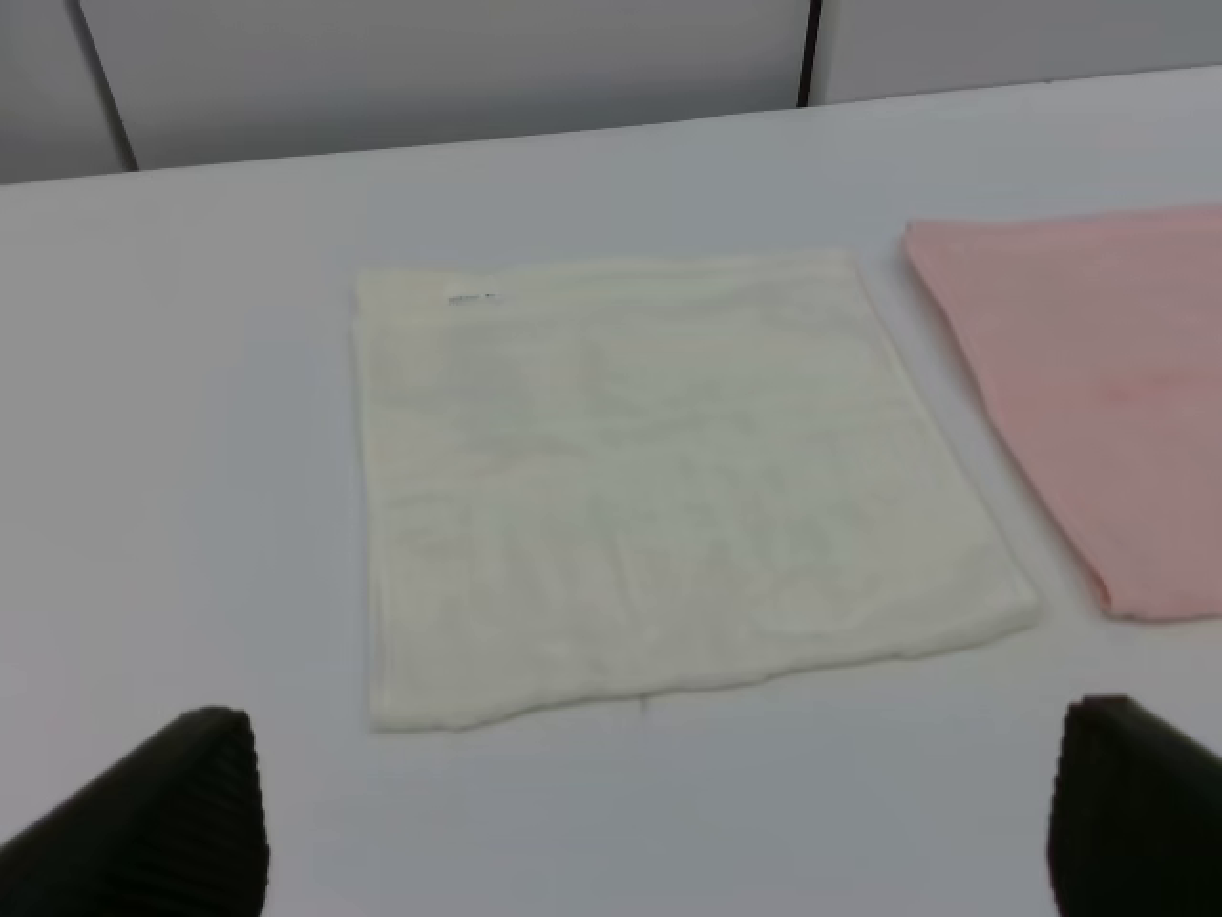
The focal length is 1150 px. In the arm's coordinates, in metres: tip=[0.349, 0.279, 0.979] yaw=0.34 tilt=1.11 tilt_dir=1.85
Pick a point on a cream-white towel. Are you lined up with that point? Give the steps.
Cream-white towel: at (669, 488)
Going straight down, the gripper lands: below the image
Error right in the image ≈ 0.049 m
Error up in the image ≈ 0.251 m
Image right, in the arm's axes = (cos(yaw), sin(yaw)) = (cos(0.34), sin(0.34)) = (0.943, 0.333)
Image up, in the arm's axes = (-sin(yaw), cos(yaw)) = (-0.333, 0.943)
Move = error right · image right + error up · image up = 0.049 · (0.943, 0.333) + 0.251 · (-0.333, 0.943) = (-0.037, 0.253) m
Target = tip + move = (0.349, 0.279) + (-0.037, 0.253) = (0.312, 0.532) m
Length of the move = √((-0.037)² + 0.253²) = 0.256 m
Lined up (within 0.02 m)? 0.256 ≥ 0.02, so no
